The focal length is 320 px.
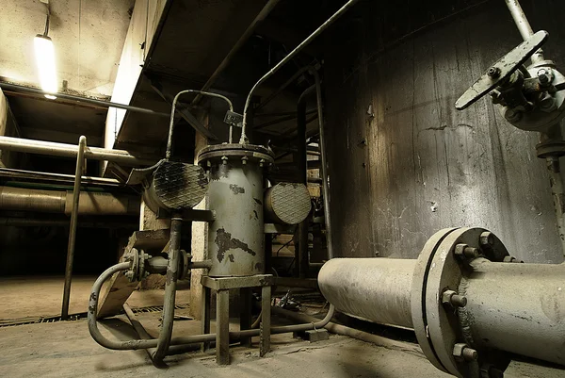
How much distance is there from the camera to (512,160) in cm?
160

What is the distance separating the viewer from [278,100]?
408 centimetres

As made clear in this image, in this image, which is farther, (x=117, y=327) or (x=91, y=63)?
(x=91, y=63)

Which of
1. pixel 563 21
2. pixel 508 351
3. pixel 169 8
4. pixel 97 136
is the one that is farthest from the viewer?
pixel 97 136

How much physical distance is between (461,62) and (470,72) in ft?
0.26

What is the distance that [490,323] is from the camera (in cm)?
73

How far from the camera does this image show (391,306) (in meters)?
0.97

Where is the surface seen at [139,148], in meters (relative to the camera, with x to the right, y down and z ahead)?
(-2.01, -0.57, 4.55)

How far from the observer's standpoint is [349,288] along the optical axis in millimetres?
1146

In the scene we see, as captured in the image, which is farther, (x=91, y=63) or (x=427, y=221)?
(x=91, y=63)

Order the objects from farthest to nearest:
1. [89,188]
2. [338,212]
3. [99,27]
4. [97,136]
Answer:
[97,136], [89,188], [99,27], [338,212]

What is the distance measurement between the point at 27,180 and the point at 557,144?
7.37 metres

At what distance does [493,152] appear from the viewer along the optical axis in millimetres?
1657

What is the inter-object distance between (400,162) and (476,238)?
4.02 ft

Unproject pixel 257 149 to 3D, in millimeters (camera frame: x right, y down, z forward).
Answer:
(-158, -250, 2047)

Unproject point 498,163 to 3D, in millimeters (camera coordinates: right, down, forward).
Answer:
(1094, -129, 1636)

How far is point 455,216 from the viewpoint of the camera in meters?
1.74

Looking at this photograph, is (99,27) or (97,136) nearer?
(99,27)

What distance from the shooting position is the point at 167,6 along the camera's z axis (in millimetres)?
1945

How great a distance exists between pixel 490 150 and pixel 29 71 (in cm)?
617

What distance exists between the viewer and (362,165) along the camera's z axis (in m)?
2.30

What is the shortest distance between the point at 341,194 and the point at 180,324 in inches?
67.0

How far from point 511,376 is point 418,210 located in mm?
887
